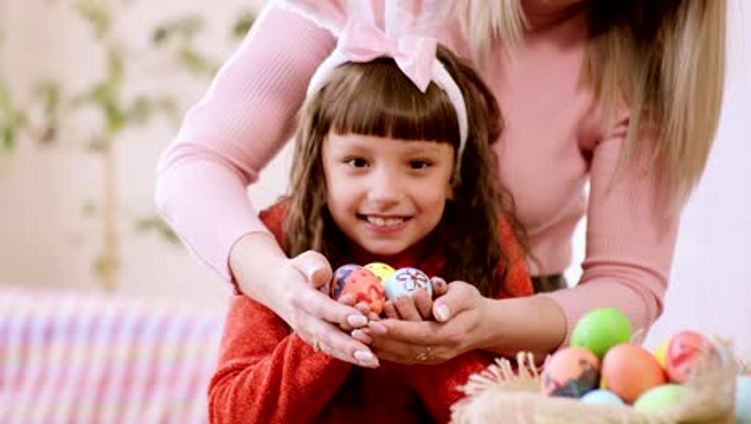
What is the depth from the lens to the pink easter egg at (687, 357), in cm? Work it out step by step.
Opposite edges: (668, 378), (708, 338)
True size across the line of sight ≈ 4.0 cm
Apparent size = √((708 - 668)² + (378 - 338)²) = 57 px
Focal length ≈ 1610 px
Depth = focal length · true size / apparent size = 1610 · 4.0 / 57 = 113.0 cm
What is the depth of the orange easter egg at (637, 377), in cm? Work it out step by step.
Opposite edges: (612, 347), (641, 394)
True size across the line of sight ≈ 4.0 cm
Apparent size = √((641 - 612)² + (394 - 347)²) = 55 px
Depth = focal length · true size / apparent size = 1610 · 4.0 / 55 = 117.1 cm
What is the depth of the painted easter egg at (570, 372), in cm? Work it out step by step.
Opposite edges: (541, 373), (600, 373)
True size across the line of sight ≈ 4.2 cm
Apparent size = 600 - 541 = 59 px
Depth = focal length · true size / apparent size = 1610 · 4.2 / 59 = 114.6 cm
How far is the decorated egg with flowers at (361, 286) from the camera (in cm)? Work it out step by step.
Opposite edges: (332, 279), (385, 299)
True size across the line of sight ≈ 4.7 cm
Apparent size = √((385 - 332)² + (299 - 279)²) = 57 px
Depth = focal length · true size / apparent size = 1610 · 4.7 / 57 = 132.8 cm
